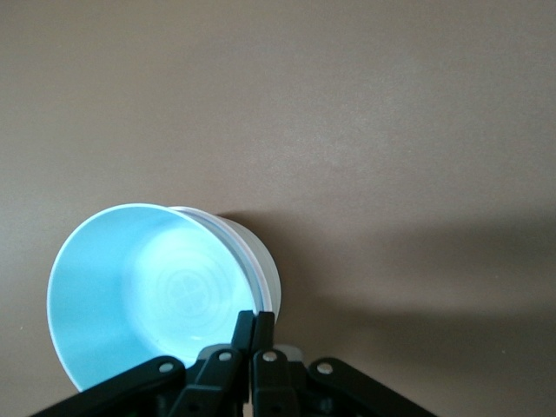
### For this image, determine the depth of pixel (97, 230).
0.173 meters.

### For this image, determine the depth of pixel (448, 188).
0.192 meters.

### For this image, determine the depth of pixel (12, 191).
0.321 meters.

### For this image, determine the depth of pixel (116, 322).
0.194 meters.

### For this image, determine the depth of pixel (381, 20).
0.200 meters.

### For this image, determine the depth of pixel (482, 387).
0.191 meters.

